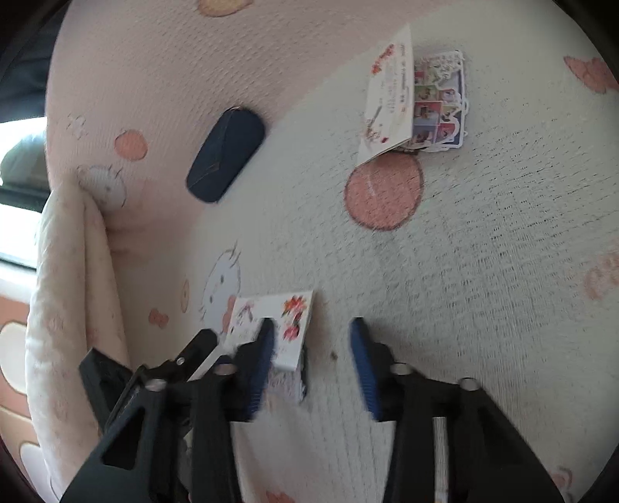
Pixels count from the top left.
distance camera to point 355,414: 12.1 centimetres
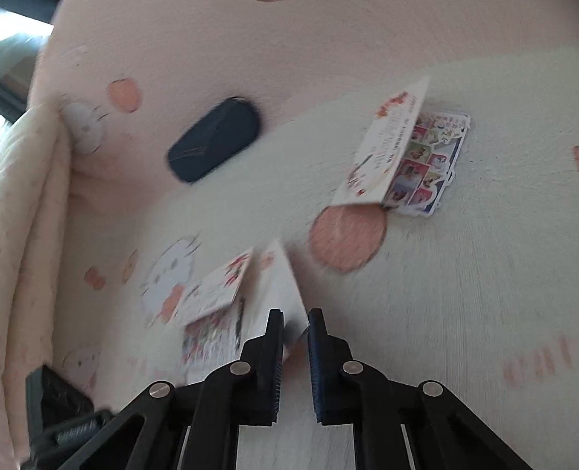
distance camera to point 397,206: 14.8 centimetres
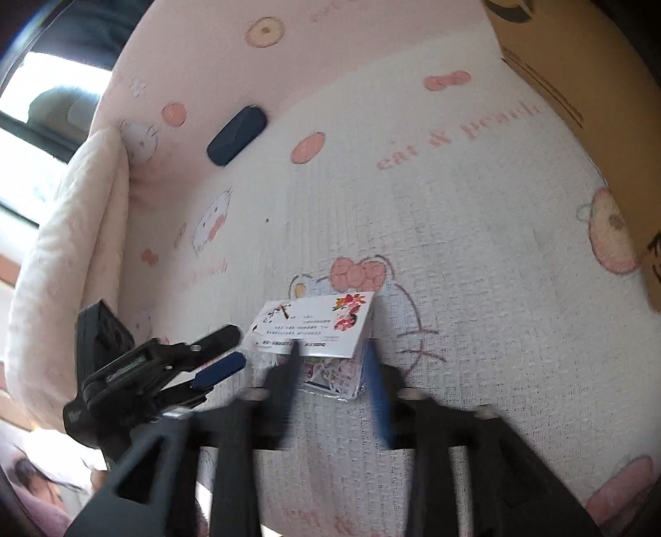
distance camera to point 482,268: 13.3 centimetres
